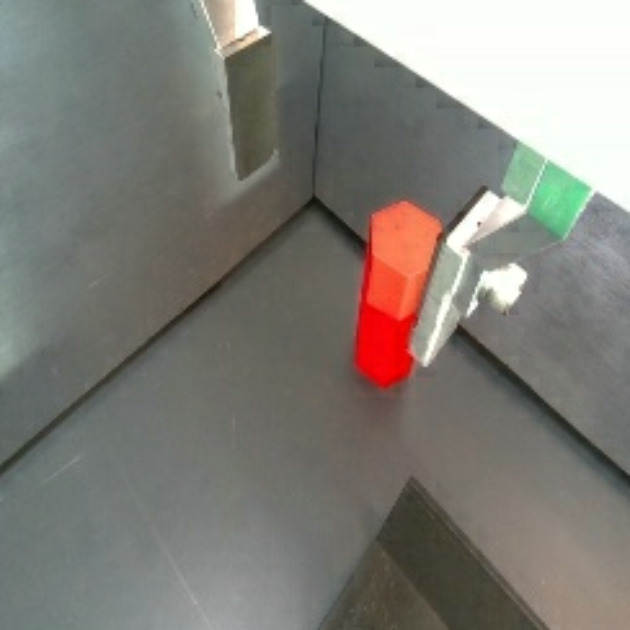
Q: Checking: how far is the spot at x=163, y=393 from my camera right now? Tell me briefly.
A: Maybe 0.315m.
Q: What's the distance from my viewpoint to the spot at x=455, y=86? Tell me briefly.
A: Estimated at 0.079m.
Q: Is the spot at x=45, y=171 in excess of 0.5m from the lens? (Y/N)
A: N
